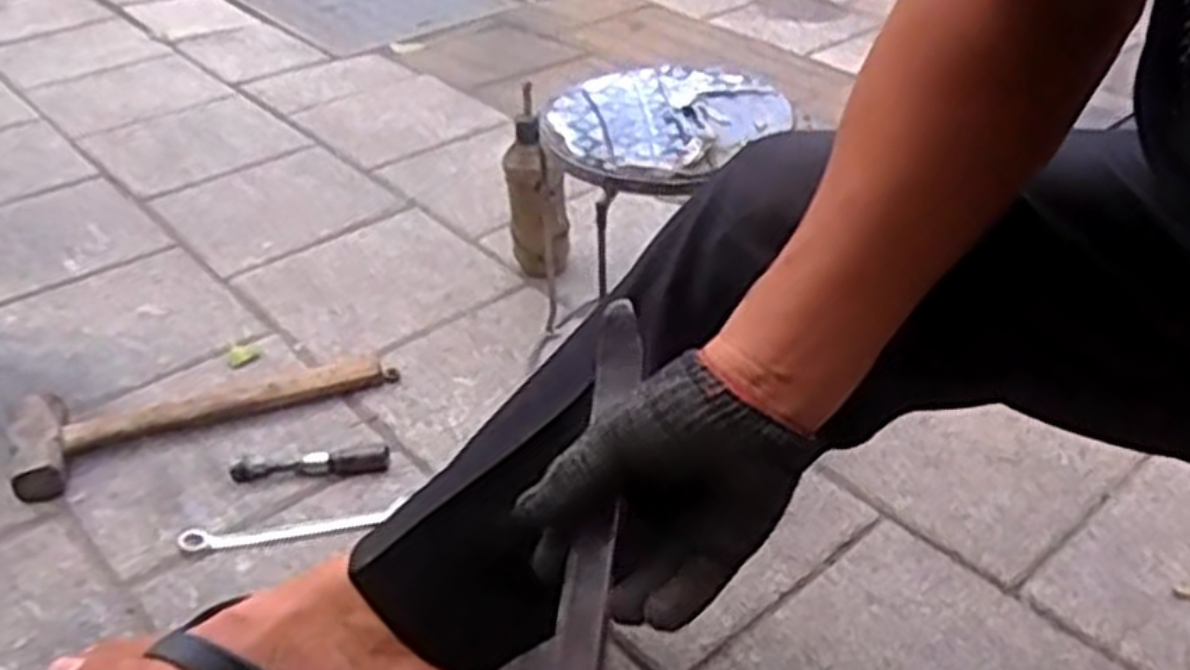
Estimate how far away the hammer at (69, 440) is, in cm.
100.1
